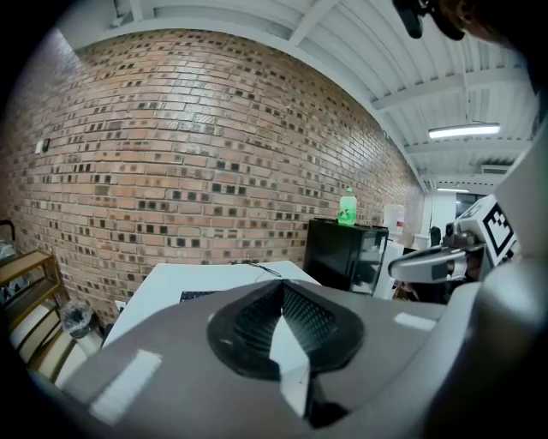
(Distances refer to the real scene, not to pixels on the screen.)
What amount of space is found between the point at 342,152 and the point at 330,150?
15.7 cm

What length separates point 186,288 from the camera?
41.0cm

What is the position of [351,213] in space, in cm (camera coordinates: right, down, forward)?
(41.8, -2.6, 66.5)

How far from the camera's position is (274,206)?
0.772 m

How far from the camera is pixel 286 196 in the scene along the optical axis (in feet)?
2.622

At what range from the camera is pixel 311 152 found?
33.06 inches

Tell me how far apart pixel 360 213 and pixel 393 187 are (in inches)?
44.29

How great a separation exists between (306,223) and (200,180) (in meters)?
0.701

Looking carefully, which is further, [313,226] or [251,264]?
[313,226]

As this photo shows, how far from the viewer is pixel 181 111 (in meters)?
0.474

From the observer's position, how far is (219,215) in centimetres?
64.6

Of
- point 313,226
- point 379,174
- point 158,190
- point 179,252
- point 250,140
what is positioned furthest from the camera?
point 379,174

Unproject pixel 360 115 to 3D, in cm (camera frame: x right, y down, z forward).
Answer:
(93.4, -115.5, 107.3)

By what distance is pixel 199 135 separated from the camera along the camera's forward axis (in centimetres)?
54.3

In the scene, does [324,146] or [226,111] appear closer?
[226,111]

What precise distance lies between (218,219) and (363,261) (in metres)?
0.787

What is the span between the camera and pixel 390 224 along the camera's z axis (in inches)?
46.12

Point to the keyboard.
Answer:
[198,294]
